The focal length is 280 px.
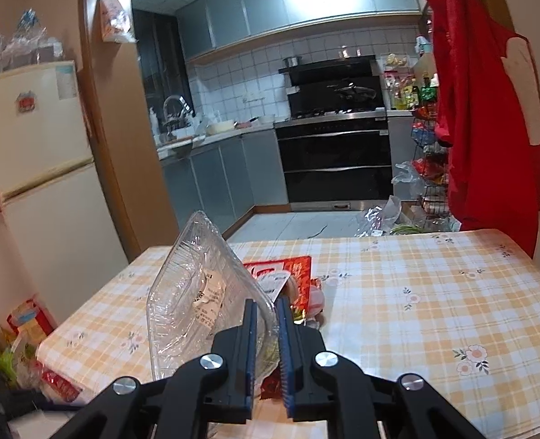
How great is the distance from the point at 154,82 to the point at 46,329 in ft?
7.75

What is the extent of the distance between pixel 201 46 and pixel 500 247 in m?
2.87

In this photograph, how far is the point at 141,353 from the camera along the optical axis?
0.46 metres

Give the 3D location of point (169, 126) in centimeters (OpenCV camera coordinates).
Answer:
(-84.8, -79.9, 217.4)

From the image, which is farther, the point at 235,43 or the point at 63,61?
the point at 235,43

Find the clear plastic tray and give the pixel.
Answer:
(202,297)

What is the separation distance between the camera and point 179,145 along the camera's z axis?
156.0cm

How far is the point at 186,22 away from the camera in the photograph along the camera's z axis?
2.28m

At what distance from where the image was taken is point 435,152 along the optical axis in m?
1.28

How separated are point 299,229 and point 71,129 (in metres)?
1.65

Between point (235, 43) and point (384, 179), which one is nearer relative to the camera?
point (384, 179)

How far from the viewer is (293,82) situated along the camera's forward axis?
7.953 feet

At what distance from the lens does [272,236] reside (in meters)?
2.07

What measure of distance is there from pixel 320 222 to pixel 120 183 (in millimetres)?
1479

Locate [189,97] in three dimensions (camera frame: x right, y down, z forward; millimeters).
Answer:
(-861, -1340, 2743)

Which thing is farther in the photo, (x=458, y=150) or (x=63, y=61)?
(x=63, y=61)

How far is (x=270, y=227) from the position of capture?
223.0 centimetres

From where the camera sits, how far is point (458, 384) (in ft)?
0.89
